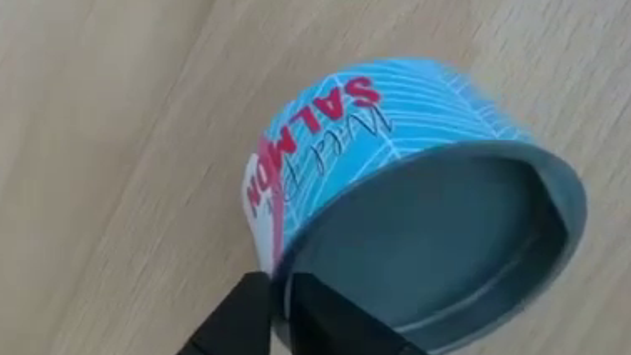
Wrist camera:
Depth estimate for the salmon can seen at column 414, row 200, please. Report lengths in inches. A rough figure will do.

5 in

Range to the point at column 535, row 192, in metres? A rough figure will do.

0.12 m

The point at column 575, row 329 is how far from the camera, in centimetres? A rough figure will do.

16 cm

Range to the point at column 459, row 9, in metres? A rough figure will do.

0.16 m

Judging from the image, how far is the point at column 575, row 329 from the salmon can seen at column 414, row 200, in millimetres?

79 mm

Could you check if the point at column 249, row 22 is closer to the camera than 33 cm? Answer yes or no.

yes

